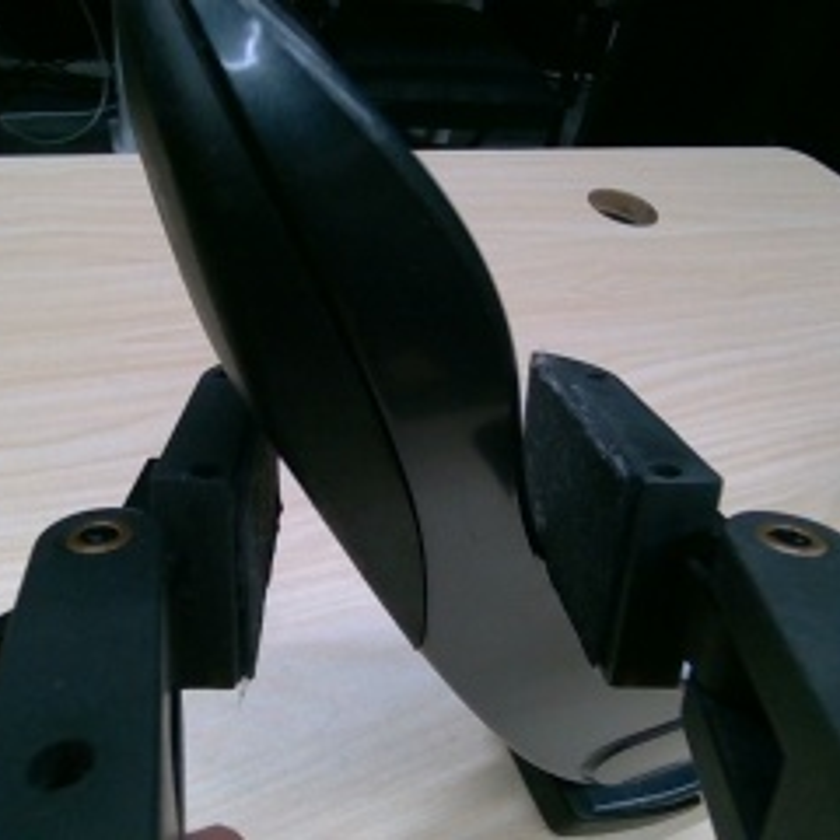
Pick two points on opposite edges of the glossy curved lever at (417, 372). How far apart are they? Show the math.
Physical size ≈ 2.7 cm
Opposite edges: (275, 444), (506, 328)
Size in pixels = √((506 - 275)² + (444 - 328)²) = 258 px
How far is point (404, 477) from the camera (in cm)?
8.5
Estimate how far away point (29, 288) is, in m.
0.363
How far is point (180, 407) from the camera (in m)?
0.322
